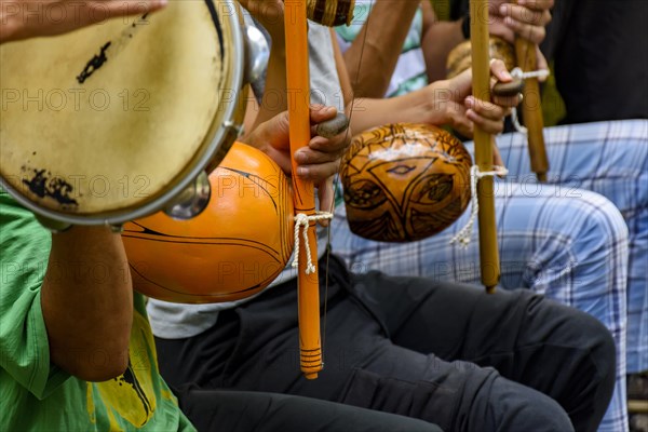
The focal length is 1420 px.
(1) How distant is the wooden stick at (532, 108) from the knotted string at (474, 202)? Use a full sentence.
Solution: From the knotted string at (474, 202) to the wooden stick at (532, 108) it is 38 centimetres.
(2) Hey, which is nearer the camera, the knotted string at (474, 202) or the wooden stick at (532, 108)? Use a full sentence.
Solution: Comparing the knotted string at (474, 202) and the wooden stick at (532, 108), the smaller distance from the camera belongs to the knotted string.
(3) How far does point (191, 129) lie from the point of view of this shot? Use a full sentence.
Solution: The estimated depth of point (191, 129) from the camera is 115 centimetres.
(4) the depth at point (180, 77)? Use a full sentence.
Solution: From the lens, point (180, 77) is about 116 centimetres away.
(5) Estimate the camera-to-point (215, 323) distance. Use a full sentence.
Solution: Along the camera's viewing axis, point (215, 323) is 166 centimetres out.
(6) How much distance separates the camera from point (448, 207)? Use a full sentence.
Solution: The estimated depth of point (448, 207) from the camera is 174 centimetres.
